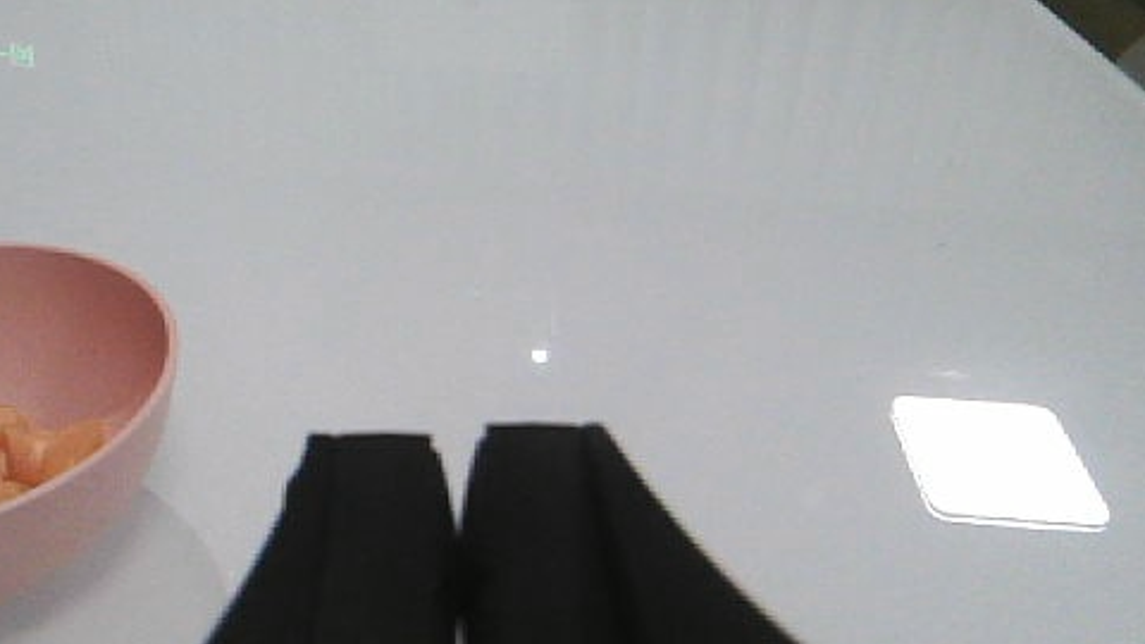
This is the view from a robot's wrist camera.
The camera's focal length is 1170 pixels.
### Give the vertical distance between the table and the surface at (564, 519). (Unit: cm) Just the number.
17.6

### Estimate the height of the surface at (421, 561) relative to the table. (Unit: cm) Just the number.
17.8

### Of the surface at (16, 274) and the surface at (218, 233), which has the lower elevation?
surface at (218, 233)

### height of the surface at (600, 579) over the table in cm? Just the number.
17.8

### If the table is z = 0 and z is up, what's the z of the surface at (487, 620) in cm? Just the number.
17.8

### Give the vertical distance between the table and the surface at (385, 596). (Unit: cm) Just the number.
17.9

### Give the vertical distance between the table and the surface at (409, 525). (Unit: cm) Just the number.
17.7

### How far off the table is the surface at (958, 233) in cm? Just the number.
0.0

